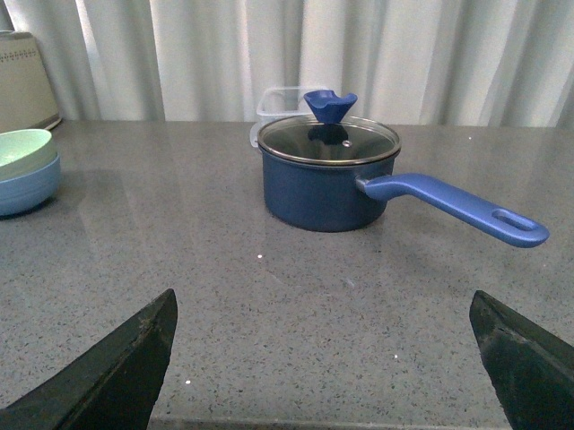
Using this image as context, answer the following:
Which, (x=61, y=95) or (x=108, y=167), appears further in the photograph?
(x=61, y=95)

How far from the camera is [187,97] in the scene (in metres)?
0.789

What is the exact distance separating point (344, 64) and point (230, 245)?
53.3 centimetres

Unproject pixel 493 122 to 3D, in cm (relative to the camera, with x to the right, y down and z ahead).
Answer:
(47.3, -22.3, 81.3)

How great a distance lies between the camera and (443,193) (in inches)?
11.45

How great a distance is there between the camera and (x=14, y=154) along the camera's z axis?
495mm

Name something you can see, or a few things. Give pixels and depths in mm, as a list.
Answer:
- long blue handle (452, 207): 276 mm

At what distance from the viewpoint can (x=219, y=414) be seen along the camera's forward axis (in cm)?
23.3

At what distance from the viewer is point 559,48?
71.5 cm

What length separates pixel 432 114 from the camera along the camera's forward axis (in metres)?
0.795

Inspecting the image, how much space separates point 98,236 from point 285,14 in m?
0.564

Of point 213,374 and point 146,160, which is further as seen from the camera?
point 146,160

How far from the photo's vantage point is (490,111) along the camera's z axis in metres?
0.784

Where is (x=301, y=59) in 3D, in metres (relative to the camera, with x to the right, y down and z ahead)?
(0.030, -0.334, 0.742)

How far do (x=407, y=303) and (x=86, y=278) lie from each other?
1.010 feet

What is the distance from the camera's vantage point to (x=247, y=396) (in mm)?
244

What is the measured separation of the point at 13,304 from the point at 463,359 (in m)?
0.385

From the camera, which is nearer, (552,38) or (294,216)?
(294,216)
